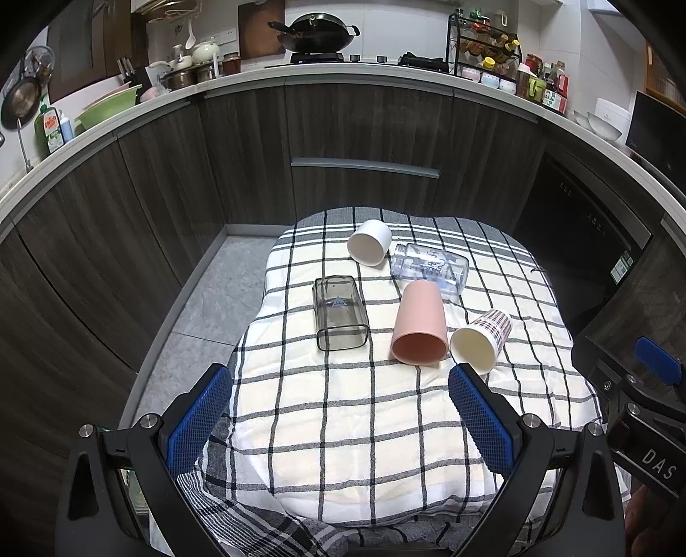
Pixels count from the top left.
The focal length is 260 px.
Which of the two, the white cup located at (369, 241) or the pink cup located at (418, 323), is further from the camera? the white cup
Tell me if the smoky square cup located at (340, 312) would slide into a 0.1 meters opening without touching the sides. yes
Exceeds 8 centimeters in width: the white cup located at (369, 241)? no
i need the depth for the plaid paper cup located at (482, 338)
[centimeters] 29.5 centimeters
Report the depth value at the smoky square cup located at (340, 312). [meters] 0.400 meters
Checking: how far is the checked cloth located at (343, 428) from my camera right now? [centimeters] 28.7 centimeters
